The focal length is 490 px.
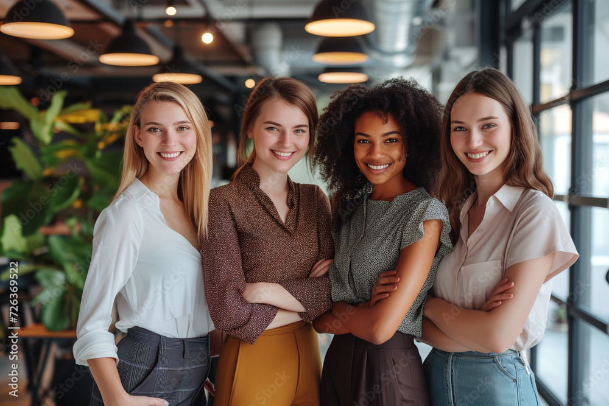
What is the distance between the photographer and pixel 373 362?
155 centimetres

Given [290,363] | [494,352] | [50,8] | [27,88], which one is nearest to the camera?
[494,352]

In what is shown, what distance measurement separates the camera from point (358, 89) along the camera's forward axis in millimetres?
1736

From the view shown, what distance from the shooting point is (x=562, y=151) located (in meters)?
2.52

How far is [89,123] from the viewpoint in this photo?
9.16 m

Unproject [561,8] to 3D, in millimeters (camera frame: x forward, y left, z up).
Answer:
(2443, -1279, 968)

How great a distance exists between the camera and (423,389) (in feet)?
5.14

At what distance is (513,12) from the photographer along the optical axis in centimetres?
314

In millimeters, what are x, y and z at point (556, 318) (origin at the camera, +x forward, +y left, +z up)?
(2873, -1471, -673)

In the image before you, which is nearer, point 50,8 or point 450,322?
point 450,322

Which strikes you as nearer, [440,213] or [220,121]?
[440,213]

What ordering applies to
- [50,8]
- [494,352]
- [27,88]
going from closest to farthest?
[494,352] → [50,8] → [27,88]

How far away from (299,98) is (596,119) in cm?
132

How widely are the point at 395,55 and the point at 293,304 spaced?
489 centimetres

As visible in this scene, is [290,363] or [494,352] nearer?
[494,352]

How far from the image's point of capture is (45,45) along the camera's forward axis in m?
7.32

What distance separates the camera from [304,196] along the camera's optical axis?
1827mm

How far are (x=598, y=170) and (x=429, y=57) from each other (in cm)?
667

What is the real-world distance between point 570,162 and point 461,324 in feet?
4.25

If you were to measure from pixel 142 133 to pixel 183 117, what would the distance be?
5.7 inches

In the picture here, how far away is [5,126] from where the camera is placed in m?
7.99

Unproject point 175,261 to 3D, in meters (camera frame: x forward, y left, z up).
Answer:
(1.57, 0.41, -0.19)

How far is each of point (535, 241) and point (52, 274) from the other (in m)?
2.92
